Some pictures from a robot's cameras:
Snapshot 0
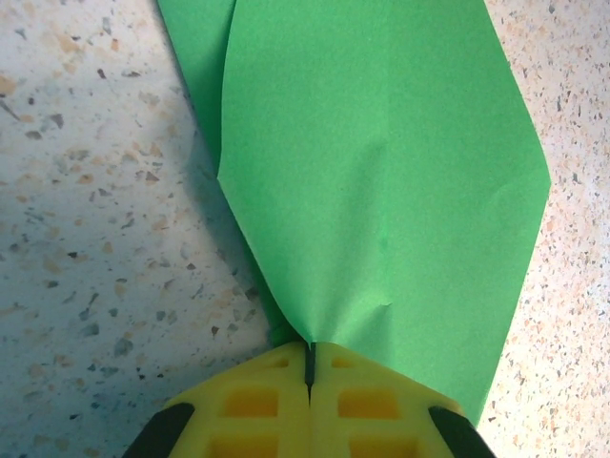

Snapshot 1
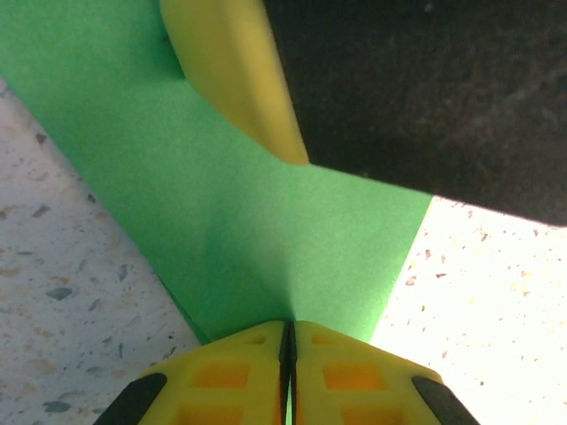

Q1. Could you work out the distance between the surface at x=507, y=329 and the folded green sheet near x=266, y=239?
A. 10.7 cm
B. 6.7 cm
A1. A

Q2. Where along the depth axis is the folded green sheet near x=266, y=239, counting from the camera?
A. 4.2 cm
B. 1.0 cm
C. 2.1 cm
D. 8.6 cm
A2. D

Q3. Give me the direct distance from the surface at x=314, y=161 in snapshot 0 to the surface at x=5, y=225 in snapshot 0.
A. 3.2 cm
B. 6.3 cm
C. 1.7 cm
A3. B

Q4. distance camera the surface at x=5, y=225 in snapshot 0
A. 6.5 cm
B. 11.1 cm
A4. A

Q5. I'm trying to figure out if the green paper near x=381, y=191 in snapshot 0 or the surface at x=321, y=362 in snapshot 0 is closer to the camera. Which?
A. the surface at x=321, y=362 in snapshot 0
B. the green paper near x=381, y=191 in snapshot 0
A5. A

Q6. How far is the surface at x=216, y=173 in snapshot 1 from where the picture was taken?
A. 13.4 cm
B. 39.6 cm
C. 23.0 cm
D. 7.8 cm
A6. D

